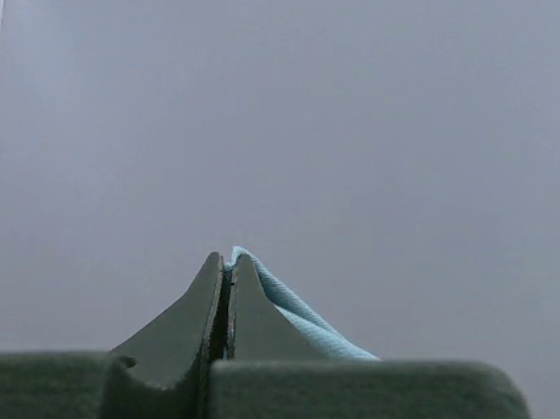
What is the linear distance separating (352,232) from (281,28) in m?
0.33

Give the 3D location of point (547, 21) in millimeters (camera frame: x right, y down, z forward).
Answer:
(407, -287, 794)

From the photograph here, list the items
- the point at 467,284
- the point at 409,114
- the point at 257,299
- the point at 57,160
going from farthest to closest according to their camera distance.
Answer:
the point at 467,284 > the point at 409,114 > the point at 57,160 > the point at 257,299

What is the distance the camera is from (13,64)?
70.2cm

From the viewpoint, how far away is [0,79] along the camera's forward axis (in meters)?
0.70

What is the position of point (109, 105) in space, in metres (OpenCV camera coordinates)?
(-0.247, -0.151, 0.728)

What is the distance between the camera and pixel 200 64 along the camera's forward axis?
28.98 inches

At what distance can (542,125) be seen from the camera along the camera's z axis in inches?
32.37

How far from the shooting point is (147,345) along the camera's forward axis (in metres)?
0.08

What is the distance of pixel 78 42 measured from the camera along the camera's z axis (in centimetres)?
70.9

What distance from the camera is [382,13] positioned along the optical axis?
758 mm

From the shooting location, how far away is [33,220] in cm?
73.8

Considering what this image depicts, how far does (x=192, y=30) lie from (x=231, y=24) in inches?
2.26

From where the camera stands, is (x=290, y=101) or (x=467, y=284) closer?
(x=290, y=101)

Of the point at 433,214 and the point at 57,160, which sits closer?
the point at 57,160

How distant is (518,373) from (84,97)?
838 millimetres

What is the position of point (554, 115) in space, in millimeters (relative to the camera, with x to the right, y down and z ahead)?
(429, -147, 823)

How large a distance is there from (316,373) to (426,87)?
2.648 feet

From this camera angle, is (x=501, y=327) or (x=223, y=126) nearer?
(x=223, y=126)

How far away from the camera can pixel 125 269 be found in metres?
0.77

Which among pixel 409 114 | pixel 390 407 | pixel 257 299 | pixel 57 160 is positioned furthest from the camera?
pixel 409 114

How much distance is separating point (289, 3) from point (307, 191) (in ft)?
0.91

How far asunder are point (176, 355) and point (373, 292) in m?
0.78
